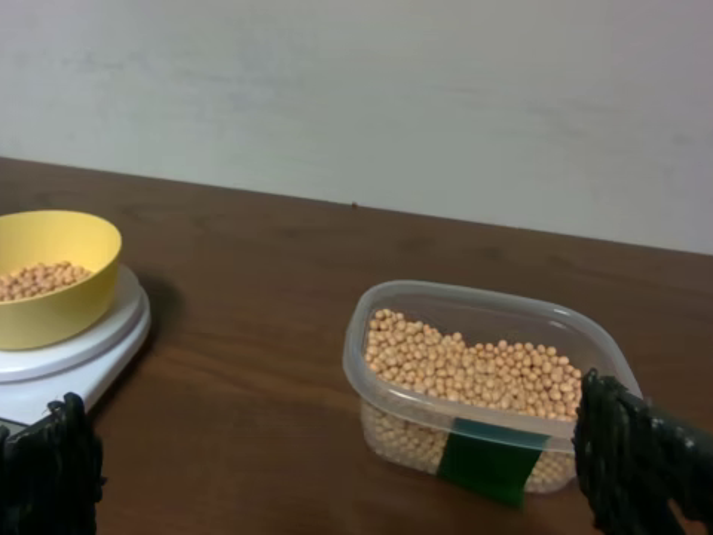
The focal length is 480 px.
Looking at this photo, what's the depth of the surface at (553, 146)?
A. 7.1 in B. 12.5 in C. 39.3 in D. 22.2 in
D
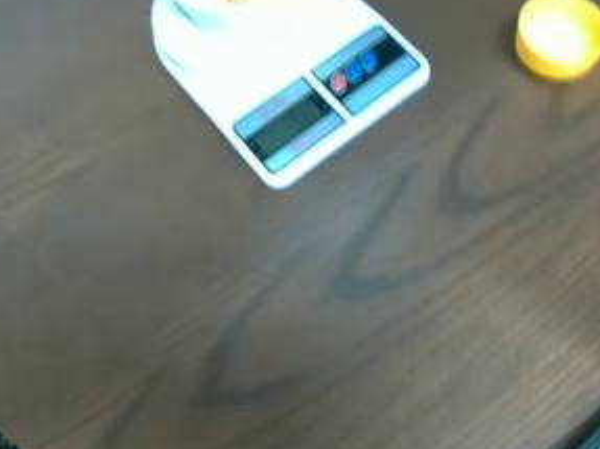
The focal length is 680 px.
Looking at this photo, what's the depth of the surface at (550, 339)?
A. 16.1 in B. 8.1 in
A
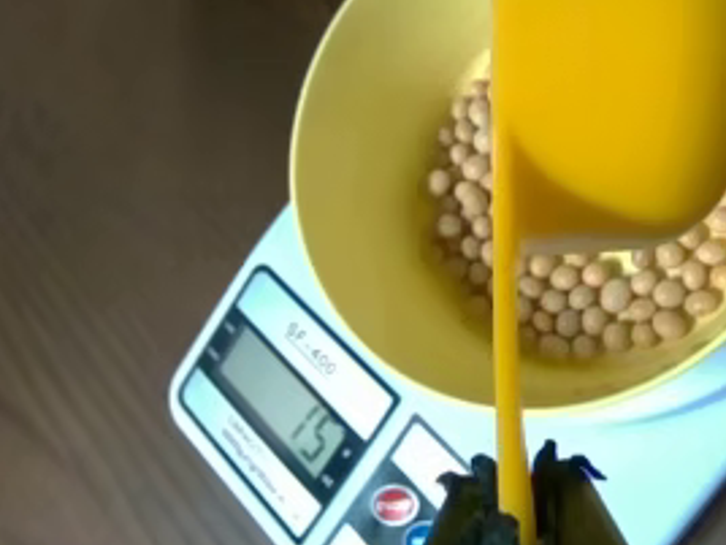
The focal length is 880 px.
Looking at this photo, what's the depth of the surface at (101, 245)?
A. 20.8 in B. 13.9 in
B
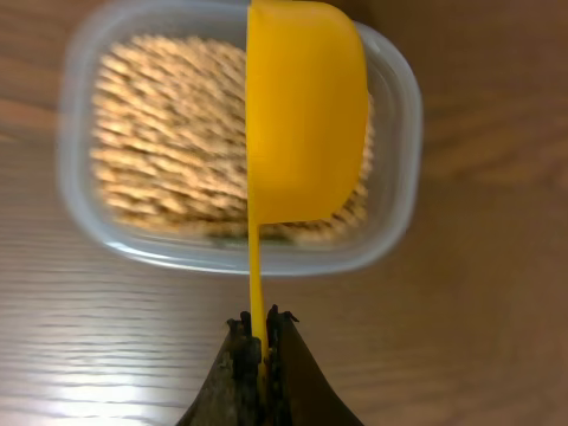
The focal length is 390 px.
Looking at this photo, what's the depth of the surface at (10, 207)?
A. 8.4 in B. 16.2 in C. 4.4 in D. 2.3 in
A
